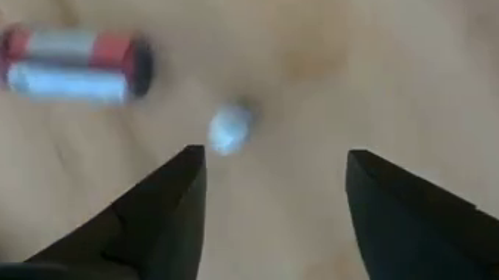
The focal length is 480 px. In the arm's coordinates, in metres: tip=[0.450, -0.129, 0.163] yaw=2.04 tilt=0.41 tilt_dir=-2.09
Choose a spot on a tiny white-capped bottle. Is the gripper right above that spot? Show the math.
Tiny white-capped bottle: pixel (230, 127)
Where the gripper would land: (319, 113)
Gap right in the image ≈ -0.047 m
Gap up in the image ≈ -0.006 m
Image right, in the arm's axes = (cos(yaw), sin(yaw)) = (cos(2.04), sin(2.04)) = (-0.452, 0.892)
Image up, in the arm's axes = (-sin(yaw), cos(yaw)) = (-0.892, -0.452)
Move = gap right × image right + gap up × image up = -0.047 × (-0.452, 0.892) + (-0.006) × (-0.892, -0.452) = (0.027, -0.039) m
Goal = tip + move = (0.450, -0.129) + (0.027, -0.039) = (0.477, -0.168) m
Length of the move = √(0.027² + (-0.039)²) = 0.047 m
Lined up (within 0.02 m)? 0.047 ≥ 0.02, so no
